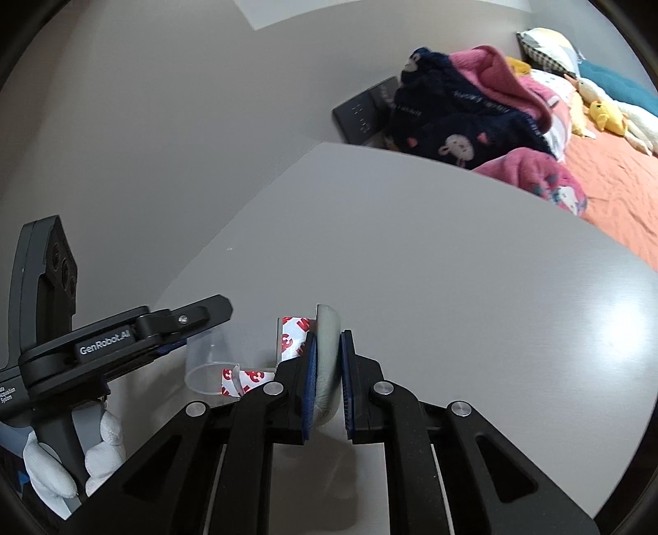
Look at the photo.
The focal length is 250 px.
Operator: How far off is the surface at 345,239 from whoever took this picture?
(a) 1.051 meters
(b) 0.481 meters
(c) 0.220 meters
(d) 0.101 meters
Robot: (c)
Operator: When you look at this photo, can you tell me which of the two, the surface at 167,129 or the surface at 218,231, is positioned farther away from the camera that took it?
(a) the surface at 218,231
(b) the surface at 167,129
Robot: (a)
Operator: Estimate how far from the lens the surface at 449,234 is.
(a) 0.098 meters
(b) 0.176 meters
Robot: (b)
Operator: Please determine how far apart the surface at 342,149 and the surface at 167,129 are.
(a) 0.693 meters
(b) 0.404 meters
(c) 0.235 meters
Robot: (c)
